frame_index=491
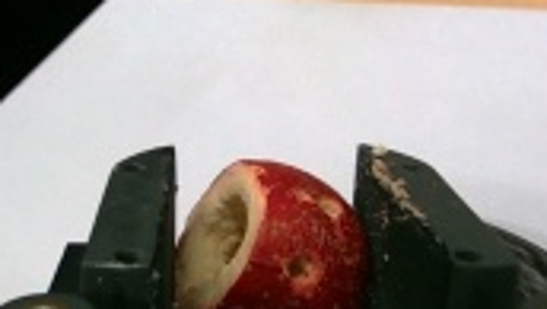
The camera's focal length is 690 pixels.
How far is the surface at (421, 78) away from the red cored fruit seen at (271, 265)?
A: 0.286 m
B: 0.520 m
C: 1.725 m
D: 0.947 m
A: 0.286 m
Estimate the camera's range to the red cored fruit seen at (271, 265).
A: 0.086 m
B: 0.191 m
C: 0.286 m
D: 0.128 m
A: 0.086 m
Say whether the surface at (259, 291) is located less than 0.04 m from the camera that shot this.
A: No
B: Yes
A: No
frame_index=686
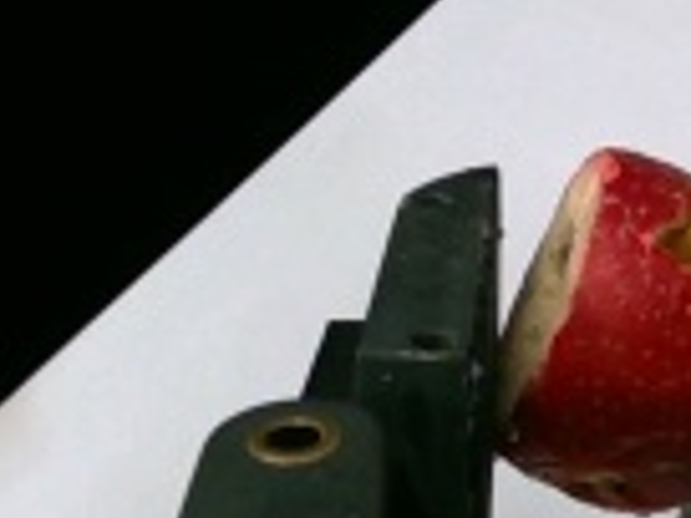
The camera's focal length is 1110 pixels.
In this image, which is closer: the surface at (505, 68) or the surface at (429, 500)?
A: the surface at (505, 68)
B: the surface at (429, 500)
B: the surface at (429, 500)
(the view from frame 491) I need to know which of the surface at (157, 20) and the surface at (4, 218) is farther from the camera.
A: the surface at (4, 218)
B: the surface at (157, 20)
B: the surface at (157, 20)
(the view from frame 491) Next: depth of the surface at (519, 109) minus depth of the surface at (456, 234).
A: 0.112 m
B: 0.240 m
B: 0.240 m
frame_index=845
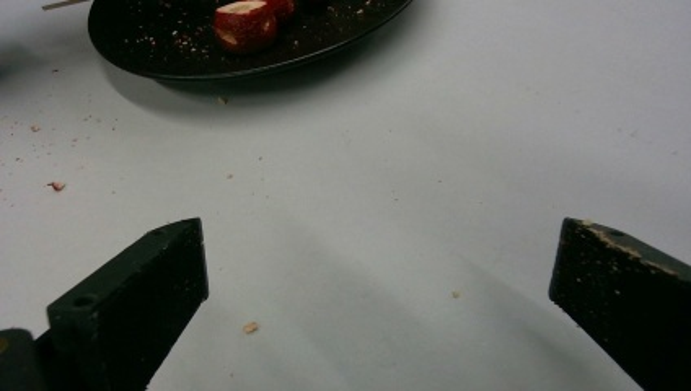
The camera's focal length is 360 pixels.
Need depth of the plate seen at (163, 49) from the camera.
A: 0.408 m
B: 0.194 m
B: 0.194 m
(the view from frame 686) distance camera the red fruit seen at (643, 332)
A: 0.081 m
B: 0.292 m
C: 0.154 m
A: 0.081 m
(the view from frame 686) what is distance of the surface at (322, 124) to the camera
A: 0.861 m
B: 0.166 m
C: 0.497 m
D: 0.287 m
C: 0.497 m
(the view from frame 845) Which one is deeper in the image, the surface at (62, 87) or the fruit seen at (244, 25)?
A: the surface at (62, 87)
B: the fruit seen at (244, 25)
A: the surface at (62, 87)
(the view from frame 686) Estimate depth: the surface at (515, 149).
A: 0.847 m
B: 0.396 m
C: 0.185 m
B: 0.396 m
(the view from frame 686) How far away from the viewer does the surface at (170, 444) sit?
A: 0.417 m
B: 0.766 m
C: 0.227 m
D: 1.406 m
A: 0.417 m
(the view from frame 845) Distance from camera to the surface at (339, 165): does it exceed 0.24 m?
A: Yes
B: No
B: No
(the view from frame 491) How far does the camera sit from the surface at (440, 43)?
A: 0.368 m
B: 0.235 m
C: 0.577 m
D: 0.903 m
A: 0.368 m
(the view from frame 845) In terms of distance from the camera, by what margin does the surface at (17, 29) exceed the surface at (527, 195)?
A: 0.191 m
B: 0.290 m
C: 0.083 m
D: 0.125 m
D: 0.125 m
